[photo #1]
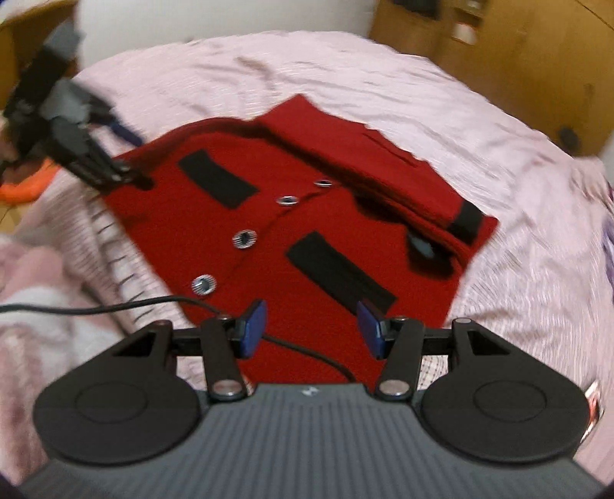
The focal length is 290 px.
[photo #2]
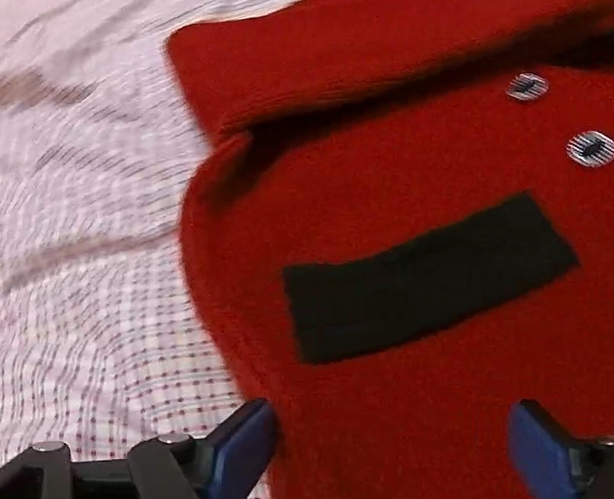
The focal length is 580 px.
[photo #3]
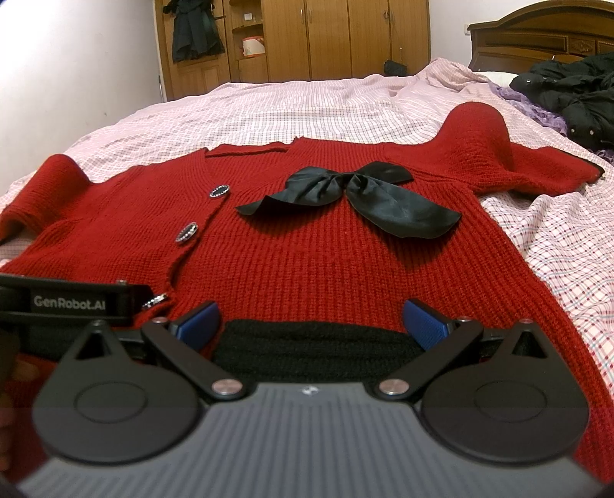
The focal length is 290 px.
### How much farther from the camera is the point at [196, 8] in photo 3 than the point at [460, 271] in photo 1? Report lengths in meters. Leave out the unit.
1.856

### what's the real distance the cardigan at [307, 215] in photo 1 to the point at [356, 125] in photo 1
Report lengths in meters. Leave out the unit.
0.277

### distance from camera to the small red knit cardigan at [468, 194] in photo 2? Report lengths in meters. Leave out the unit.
0.262

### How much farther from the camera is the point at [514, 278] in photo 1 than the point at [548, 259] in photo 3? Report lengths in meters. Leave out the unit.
0.204

